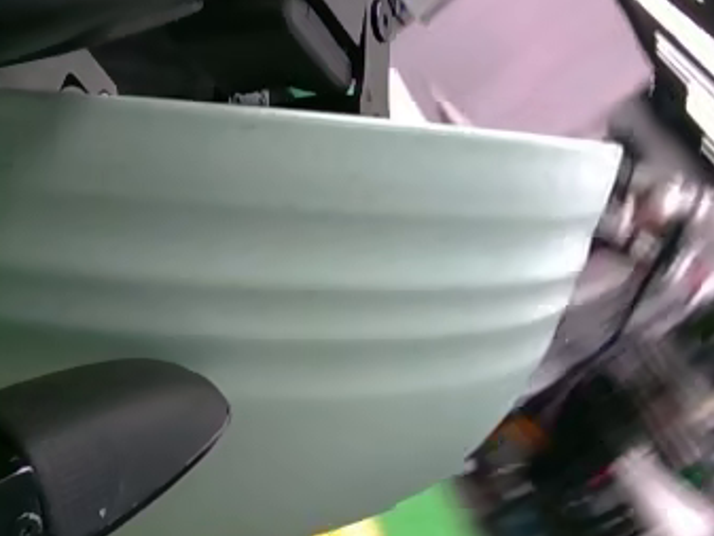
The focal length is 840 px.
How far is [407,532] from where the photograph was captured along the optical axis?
2.204 ft

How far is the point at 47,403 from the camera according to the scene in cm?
8.3

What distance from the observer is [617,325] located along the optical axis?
290.0 cm

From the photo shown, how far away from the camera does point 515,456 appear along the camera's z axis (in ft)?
9.539

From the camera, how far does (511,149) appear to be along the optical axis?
0.108 meters

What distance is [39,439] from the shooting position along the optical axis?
0.078 meters

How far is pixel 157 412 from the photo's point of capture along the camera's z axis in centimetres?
9.3
